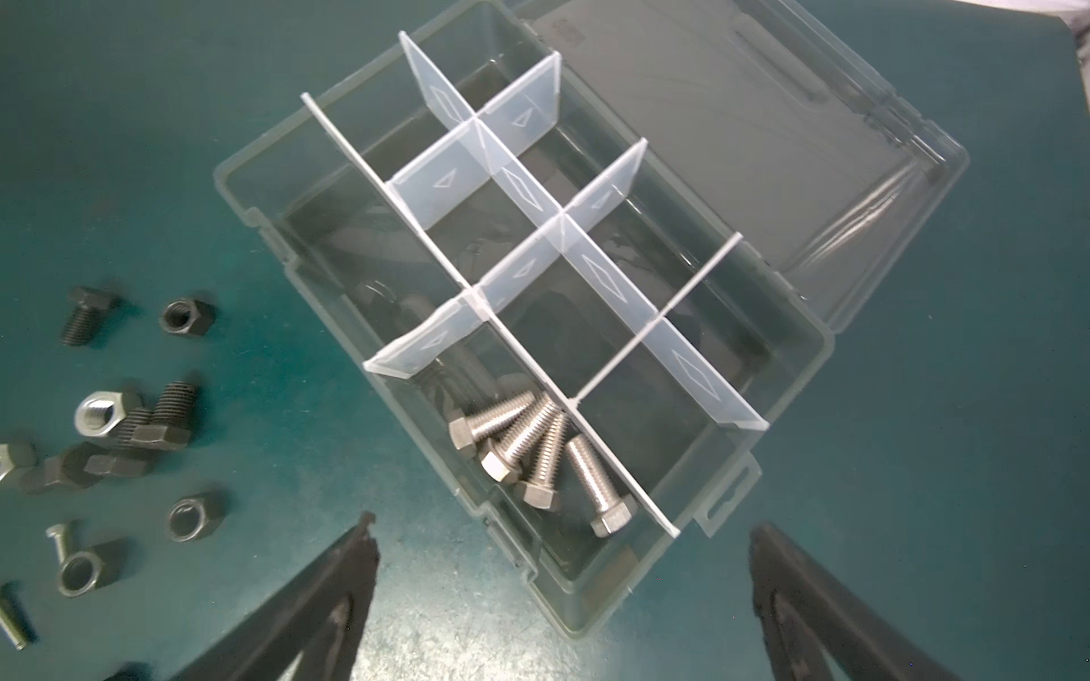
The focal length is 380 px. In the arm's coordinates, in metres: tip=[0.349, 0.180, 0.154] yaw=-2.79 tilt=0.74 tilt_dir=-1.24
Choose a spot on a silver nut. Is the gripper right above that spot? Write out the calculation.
Silver nut: at (111, 405)
Going straight down, the gripper lands at: (551, 489)
Gap right in the image ≈ -0.256 m
Gap up in the image ≈ 0.043 m
Image right, in the arm's axes = (cos(yaw), sin(yaw)) = (cos(-2.79), sin(-2.79)) = (-0.939, -0.344)
Image up, in the arm's axes = (-sin(yaw), cos(yaw)) = (0.344, -0.939)
Move = gap right × image right + gap up × image up = -0.256 × (-0.939, -0.344) + 0.043 × (0.344, -0.939) = (0.255, 0.048) m
New position = tip + move = (0.349, 0.180) + (0.255, 0.048) = (0.604, 0.228) m
Distance to move = √(0.255² + 0.048²) = 0.259 m
Lined up (within 0.02 m)? 0.259 ≥ 0.02, so no
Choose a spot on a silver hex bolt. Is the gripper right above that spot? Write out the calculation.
Silver hex bolt: at (501, 455)
Going straight down, the gripper lands at: (551, 489)
Gap right in the image ≈ -0.028 m
Gap up in the image ≈ 0.017 m
Image right, in the arm's axes = (cos(yaw), sin(yaw)) = (cos(-2.79), sin(-2.79)) = (-0.939, -0.344)
Image up, in the arm's axes = (-sin(yaw), cos(yaw)) = (0.344, -0.939)
Move = gap right × image right + gap up × image up = -0.028 × (-0.939, -0.344) + 0.017 × (0.344, -0.939) = (0.032, -0.006) m
New position = tip + move = (0.349, 0.180) + (0.032, -0.006) = (0.381, 0.174) m
Distance to move = √(0.032² + (-0.006)²) = 0.033 m
Lined up (within 0.02 m)? 0.033 ≥ 0.02, so no
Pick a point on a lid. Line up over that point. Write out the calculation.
Lid: at (770, 117)
Going straight down, the gripper lands at: (551, 489)
Gap right in the image ≈ 0.167 m
Gap up in the image ≈ 0.249 m
Image right, in the arm's axes = (cos(yaw), sin(yaw)) = (cos(-2.79), sin(-2.79)) = (-0.939, -0.344)
Image up, in the arm's axes = (-sin(yaw), cos(yaw)) = (0.344, -0.939)
Move = gap right × image right + gap up × image up = 0.167 × (-0.939, -0.344) + 0.249 × (0.344, -0.939) = (-0.071, -0.291) m
New position = tip + move = (0.349, 0.180) + (-0.071, -0.291) = (0.278, -0.111) m
Distance to move = √((-0.071)² + (-0.291)²) = 0.300 m
Already lined up (within 0.02 m)? 0.300 ≥ 0.02, so no
